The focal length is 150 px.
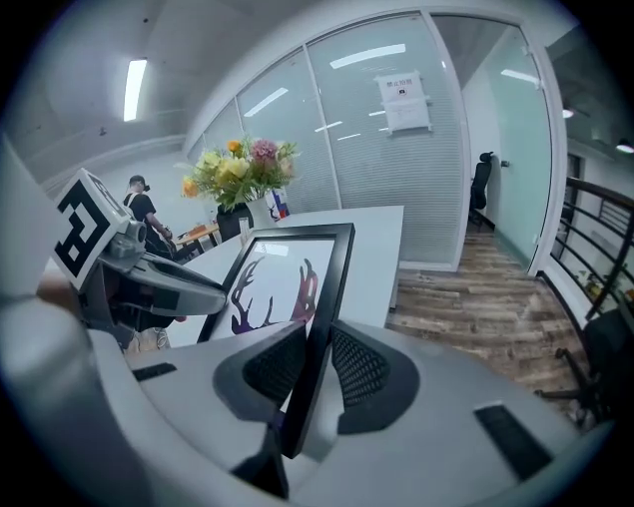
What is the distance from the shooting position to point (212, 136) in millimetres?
1794

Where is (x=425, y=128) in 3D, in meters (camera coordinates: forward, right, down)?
(0.755, 0.794, -0.914)

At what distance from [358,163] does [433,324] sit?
4.510ft

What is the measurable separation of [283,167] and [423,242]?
1.38 m

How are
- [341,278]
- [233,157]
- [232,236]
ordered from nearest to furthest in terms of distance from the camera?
[341,278], [233,157], [232,236]

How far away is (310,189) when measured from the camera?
1.50 metres

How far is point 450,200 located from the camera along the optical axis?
36.21 inches

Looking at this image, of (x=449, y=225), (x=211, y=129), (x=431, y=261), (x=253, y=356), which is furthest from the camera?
(x=211, y=129)

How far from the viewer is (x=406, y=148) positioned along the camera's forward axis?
907mm

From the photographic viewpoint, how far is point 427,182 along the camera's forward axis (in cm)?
95.6

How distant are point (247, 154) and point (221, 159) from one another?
0.07m

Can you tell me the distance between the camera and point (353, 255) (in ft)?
1.33

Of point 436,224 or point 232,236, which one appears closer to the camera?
point 436,224

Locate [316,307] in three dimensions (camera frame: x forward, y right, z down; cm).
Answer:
(12.8, -0.1, 4.8)

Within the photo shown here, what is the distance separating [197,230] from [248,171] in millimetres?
2328

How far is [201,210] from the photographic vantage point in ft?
9.88

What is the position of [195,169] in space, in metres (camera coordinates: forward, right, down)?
(0.251, -0.268, -0.184)

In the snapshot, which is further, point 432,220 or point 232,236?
point 232,236

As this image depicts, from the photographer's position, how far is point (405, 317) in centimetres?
93.7

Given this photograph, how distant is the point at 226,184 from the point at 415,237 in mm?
1445

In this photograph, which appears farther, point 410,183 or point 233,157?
point 410,183

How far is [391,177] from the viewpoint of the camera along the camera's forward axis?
1082mm

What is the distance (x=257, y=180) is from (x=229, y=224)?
4.438ft
